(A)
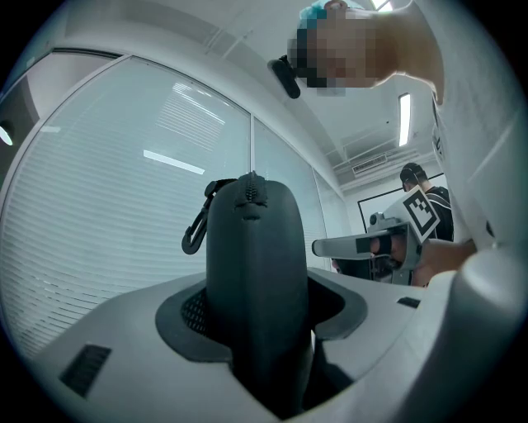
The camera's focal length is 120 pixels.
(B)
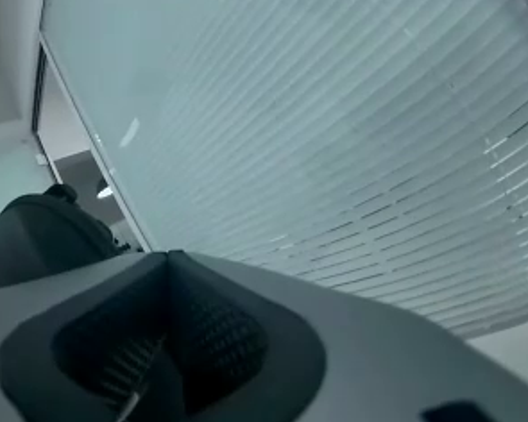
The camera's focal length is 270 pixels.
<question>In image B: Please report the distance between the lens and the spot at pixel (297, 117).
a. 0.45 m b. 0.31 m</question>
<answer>a</answer>
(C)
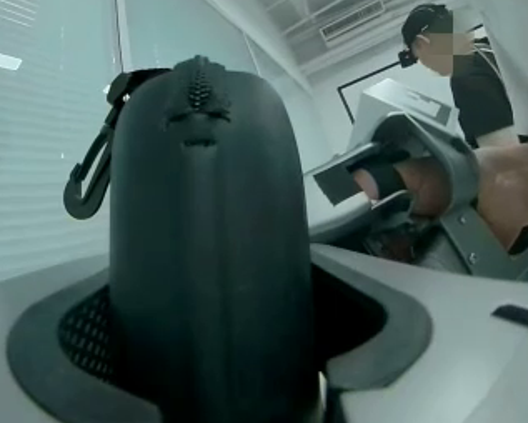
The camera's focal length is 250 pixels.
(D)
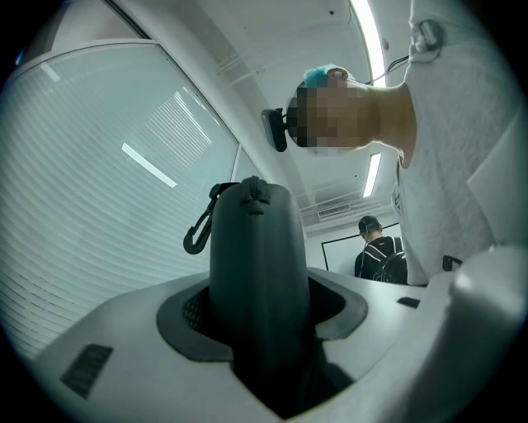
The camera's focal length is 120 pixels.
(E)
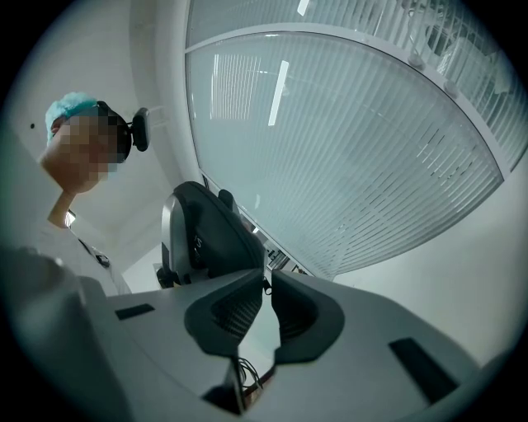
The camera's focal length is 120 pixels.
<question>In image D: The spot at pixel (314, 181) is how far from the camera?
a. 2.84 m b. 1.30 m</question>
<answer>a</answer>
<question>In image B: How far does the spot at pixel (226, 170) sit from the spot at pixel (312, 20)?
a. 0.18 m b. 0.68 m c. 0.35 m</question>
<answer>c</answer>
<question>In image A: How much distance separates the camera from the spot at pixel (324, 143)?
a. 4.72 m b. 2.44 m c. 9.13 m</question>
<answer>b</answer>
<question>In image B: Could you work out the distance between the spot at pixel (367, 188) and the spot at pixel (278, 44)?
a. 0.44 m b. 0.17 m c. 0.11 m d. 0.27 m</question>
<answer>d</answer>
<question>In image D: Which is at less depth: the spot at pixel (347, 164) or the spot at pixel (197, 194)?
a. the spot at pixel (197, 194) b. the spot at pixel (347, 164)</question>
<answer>a</answer>
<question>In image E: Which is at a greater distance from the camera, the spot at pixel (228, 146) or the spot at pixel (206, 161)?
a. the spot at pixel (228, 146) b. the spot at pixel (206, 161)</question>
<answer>b</answer>
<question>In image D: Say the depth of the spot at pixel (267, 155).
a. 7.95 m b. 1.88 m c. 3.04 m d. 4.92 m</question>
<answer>b</answer>
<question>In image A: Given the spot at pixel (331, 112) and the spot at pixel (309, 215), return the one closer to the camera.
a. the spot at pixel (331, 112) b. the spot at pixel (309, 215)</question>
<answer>b</answer>
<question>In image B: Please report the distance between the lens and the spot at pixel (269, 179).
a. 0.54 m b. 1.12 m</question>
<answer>a</answer>
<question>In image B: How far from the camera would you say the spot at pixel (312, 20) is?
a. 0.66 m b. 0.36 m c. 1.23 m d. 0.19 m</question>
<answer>b</answer>
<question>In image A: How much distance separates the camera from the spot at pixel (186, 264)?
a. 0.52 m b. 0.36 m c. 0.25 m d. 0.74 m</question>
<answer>b</answer>
